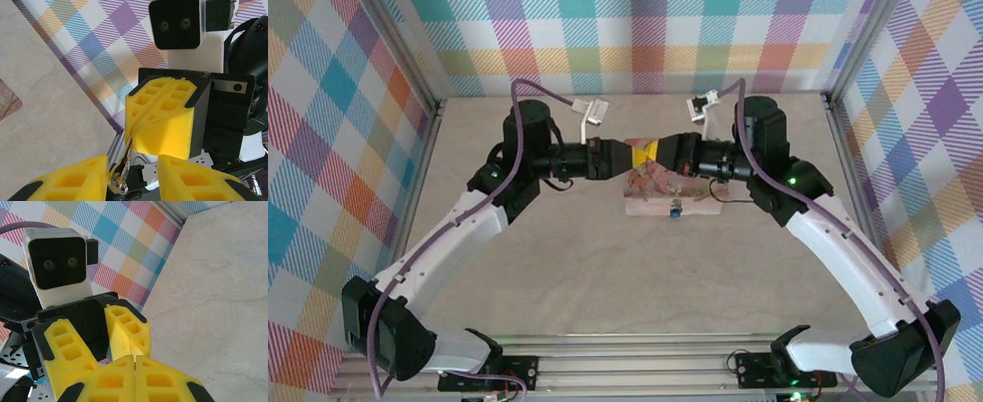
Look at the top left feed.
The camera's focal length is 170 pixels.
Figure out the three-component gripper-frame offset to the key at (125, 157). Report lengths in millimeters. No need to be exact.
4 to the left, 3 up, 1 forward
